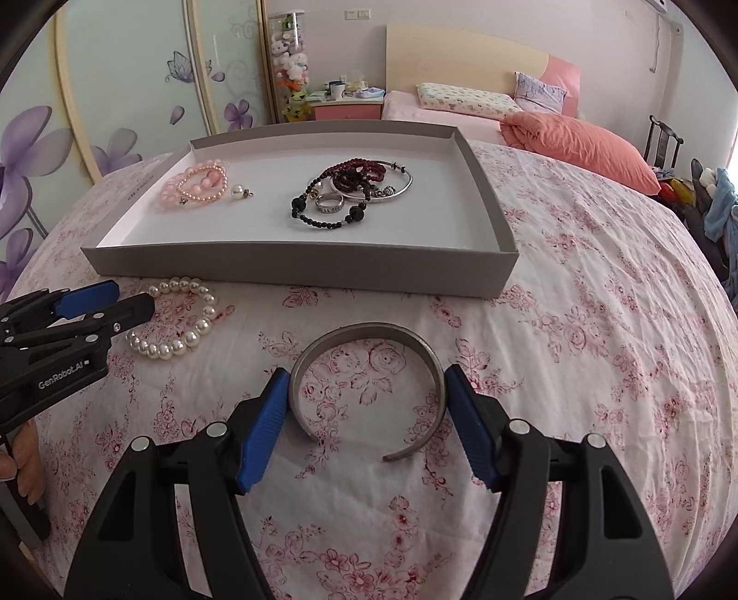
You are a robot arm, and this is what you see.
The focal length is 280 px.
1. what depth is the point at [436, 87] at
Approximately 141.6 centimeters.
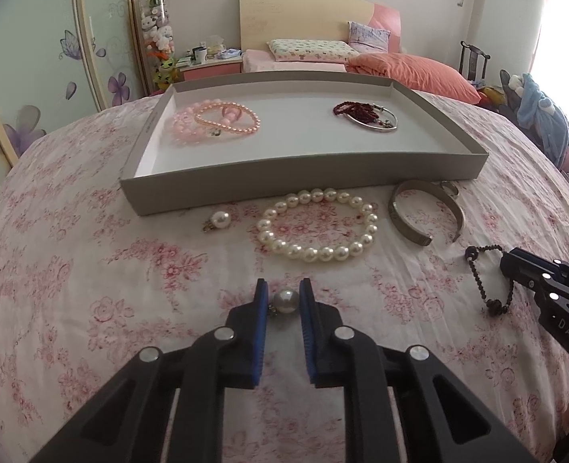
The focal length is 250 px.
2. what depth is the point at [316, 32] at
Approximately 157.6 centimeters.
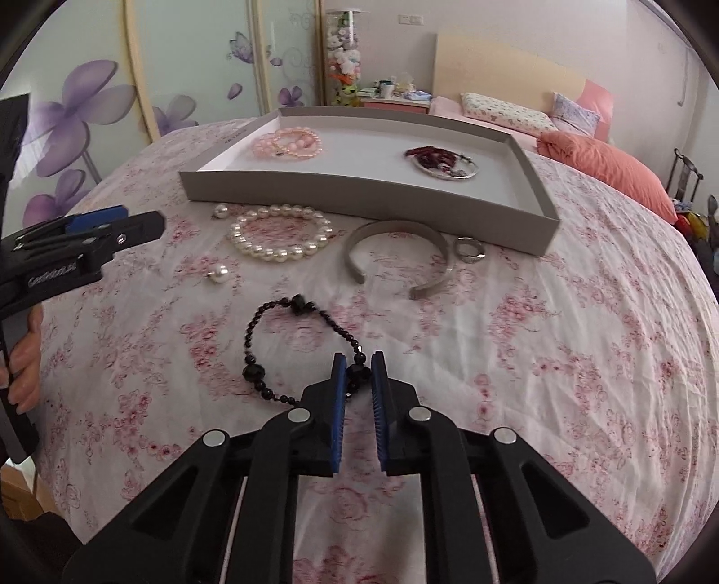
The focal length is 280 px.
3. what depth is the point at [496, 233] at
Approximately 17.4 centimeters.
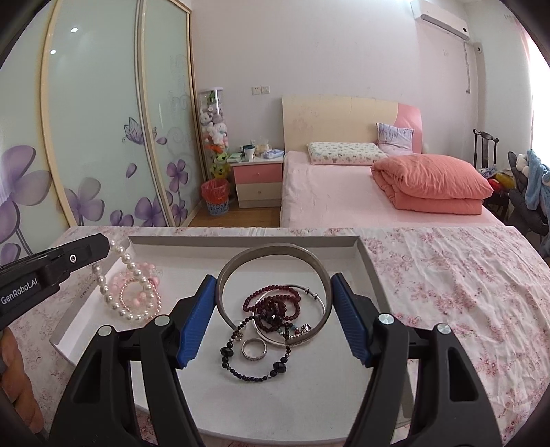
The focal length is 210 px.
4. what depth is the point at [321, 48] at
Approximately 150.4 centimeters.
